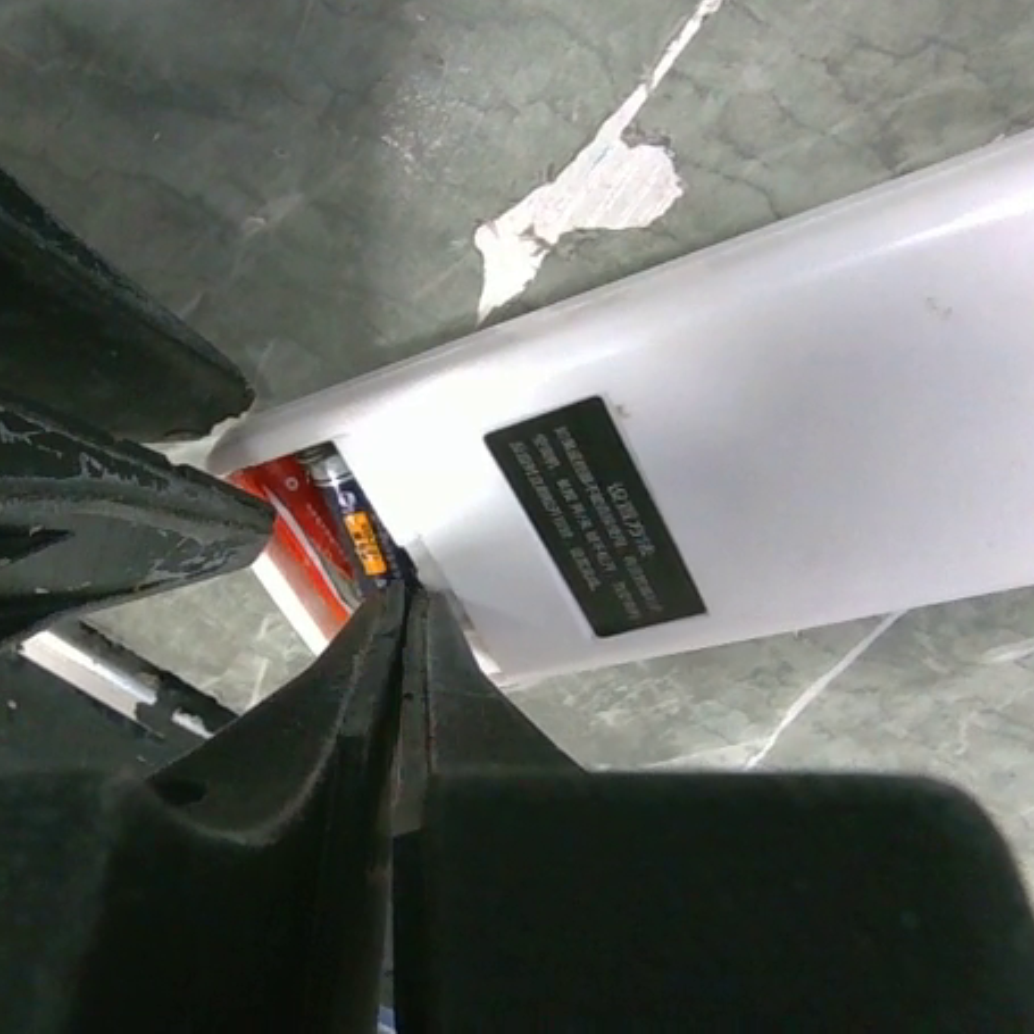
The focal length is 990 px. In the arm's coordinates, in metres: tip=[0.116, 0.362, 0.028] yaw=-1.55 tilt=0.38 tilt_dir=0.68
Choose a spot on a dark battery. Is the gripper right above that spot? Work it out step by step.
Dark battery: pixel (364, 535)
Where the gripper would land: (436, 539)
Error right in the image ≈ -0.007 m
Error up in the image ≈ 0.010 m
Image right, in the arm's axes = (cos(yaw), sin(yaw)) = (cos(-1.55), sin(-1.55)) = (0.021, -1.000)
Image up, in the arm's axes = (-sin(yaw), cos(yaw)) = (1.000, 0.021)
Move = error right * image right + error up * image up = -0.007 * (0.021, -1.000) + 0.010 * (1.000, 0.021) = (0.010, 0.007) m
New position = tip + move = (0.116, 0.362) + (0.010, 0.007) = (0.126, 0.369) m
Distance to move = sqrt(0.010^2 + 0.007^2) = 0.012 m
Lined up (within 0.02 m)? 0.012 < 0.02, so yes
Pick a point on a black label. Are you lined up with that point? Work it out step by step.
Black label: pixel (564, 460)
Where the gripper would land: (436, 539)
Error right in the image ≈ 0.023 m
Error up in the image ≈ 0.029 m
Image right, in the arm's axes = (cos(yaw), sin(yaw)) = (cos(-1.55), sin(-1.55)) = (0.021, -1.000)
Image up, in the arm's axes = (-sin(yaw), cos(yaw)) = (1.000, 0.021)
Move = error right * image right + error up * image up = 0.023 * (0.021, -1.000) + 0.029 * (1.000, 0.021) = (0.029, -0.022) m
New position = tip + move = (0.116, 0.362) + (0.029, -0.022) = (0.145, 0.340) m
Distance to move = sqrt(0.029^2 + (-0.022)^2) = 0.036 m
Lined up (within 0.02 m)? 0.036 >= 0.02, so no
